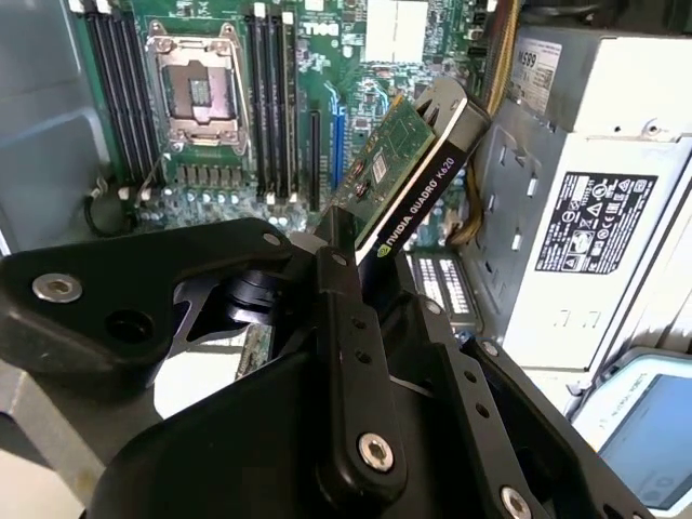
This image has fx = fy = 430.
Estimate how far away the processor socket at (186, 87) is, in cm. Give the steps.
Actual span: about 7.6 cm
Opposite edges: (153, 90), (243, 84)
Span in pixels = sqrt((243 - 153)^2 + (90 - 84)^2) = 90 px
Distance from the camera = focal length * actual span / span in pixels = 430 * 7.6 / 90 = 36.3 cm
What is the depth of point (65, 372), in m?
0.06
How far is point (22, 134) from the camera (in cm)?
28.4
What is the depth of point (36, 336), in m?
0.06
